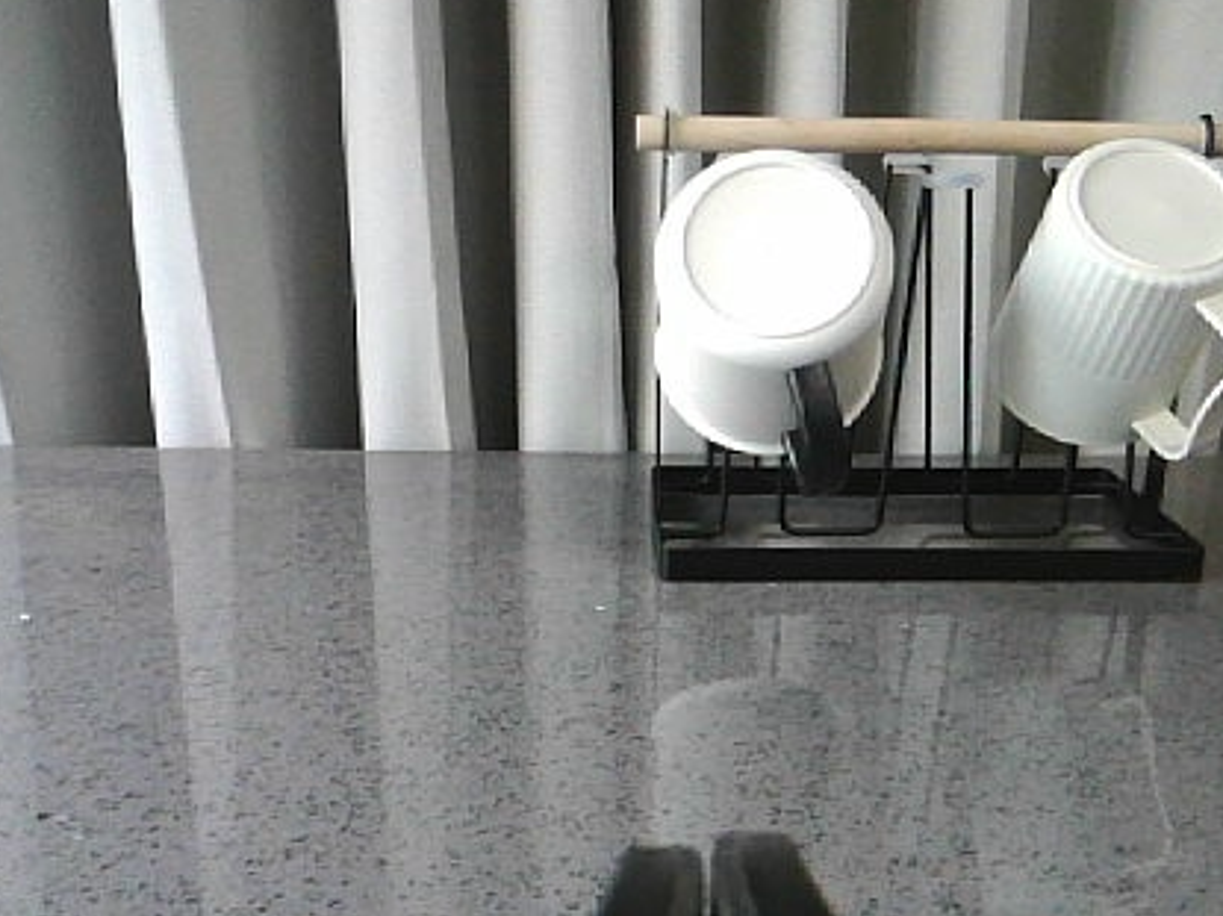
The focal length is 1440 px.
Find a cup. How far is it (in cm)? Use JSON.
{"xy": [1124, 293], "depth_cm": 52.7}
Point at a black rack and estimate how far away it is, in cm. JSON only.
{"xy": [1032, 513], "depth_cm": 66.8}
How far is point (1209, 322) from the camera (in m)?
0.539
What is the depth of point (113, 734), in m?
0.438
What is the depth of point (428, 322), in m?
0.737
